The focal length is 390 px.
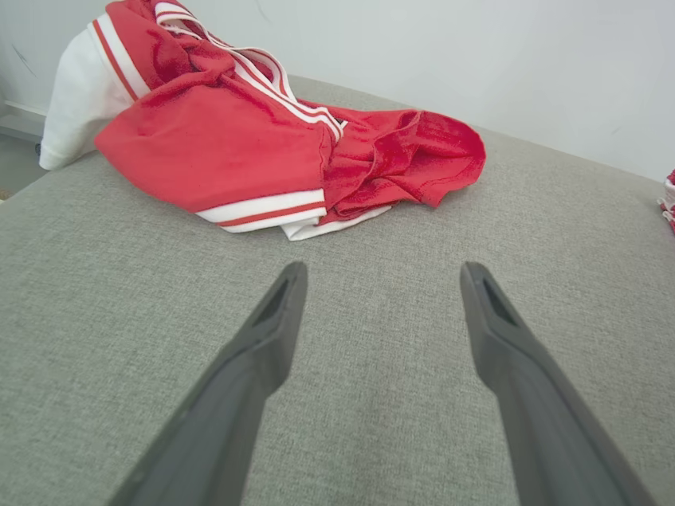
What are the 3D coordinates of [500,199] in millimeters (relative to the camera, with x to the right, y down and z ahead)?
(122, -40, 280)

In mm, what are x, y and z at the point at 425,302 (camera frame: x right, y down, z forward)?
(47, 26, 206)

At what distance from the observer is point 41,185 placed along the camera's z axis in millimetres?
269

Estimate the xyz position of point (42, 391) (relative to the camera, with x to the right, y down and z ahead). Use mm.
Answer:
(-119, 56, 168)

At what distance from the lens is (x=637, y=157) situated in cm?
55.3

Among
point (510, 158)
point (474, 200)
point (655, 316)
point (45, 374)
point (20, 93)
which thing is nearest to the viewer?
point (45, 374)

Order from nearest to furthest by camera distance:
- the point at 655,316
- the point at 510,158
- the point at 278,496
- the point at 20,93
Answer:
the point at 278,496
the point at 655,316
the point at 510,158
the point at 20,93

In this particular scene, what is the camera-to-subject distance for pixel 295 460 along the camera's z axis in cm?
15.7

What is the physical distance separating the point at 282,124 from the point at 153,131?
0.08m

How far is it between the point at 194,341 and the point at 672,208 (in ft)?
1.24

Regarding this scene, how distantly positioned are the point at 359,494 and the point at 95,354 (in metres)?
0.12

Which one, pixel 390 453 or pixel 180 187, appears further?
pixel 180 187

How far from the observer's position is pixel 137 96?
26.0 centimetres

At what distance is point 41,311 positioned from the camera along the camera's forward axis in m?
0.19

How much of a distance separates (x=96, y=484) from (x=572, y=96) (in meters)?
0.65

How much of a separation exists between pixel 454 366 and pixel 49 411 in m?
0.17

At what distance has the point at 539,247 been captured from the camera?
0.24m

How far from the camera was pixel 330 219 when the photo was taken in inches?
9.10

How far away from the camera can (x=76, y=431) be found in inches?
6.27

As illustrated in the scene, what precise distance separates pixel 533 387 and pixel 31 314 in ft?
0.70

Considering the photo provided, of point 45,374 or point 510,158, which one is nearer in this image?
point 45,374

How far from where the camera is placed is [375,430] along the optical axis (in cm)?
16.5
